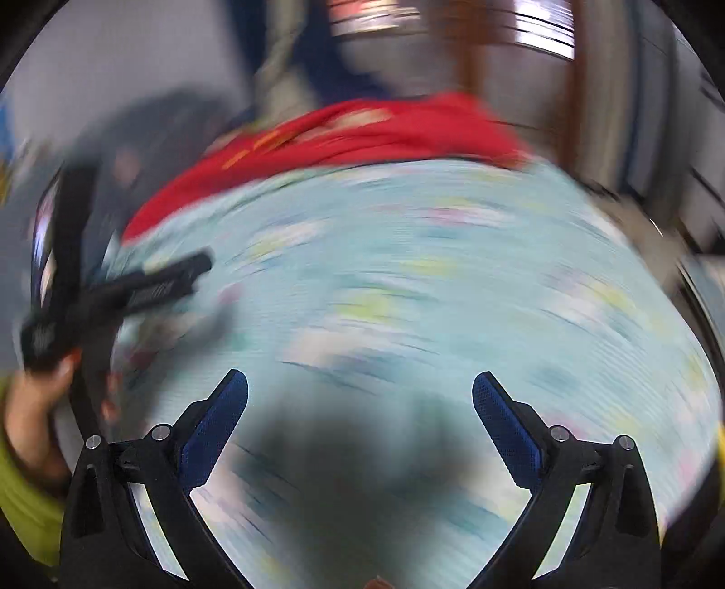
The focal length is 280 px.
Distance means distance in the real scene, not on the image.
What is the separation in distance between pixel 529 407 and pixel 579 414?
0.409 feet

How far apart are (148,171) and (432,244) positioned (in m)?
1.232

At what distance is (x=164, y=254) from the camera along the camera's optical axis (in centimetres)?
35.4

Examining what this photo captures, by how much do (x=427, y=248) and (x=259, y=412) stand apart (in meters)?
0.215

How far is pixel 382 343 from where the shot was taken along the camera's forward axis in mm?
203

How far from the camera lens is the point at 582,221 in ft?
0.940

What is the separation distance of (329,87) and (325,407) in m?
1.392

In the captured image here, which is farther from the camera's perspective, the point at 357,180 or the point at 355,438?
the point at 357,180

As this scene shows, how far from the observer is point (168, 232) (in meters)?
0.385

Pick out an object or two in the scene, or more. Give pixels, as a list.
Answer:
- yellow-green sleeve [18,494]

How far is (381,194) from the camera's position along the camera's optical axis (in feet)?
1.193

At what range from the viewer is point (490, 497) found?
0.388 ft

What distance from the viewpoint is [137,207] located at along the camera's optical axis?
2.668 feet

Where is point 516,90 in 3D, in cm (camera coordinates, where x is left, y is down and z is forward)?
(-103.1, -136.1, 123.0)

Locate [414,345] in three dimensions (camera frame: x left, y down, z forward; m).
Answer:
(-0.040, 0.036, 0.199)

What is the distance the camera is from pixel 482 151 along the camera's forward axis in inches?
15.56

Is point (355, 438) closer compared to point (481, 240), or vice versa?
point (355, 438)

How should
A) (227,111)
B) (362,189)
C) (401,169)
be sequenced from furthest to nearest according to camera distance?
(227,111)
(401,169)
(362,189)
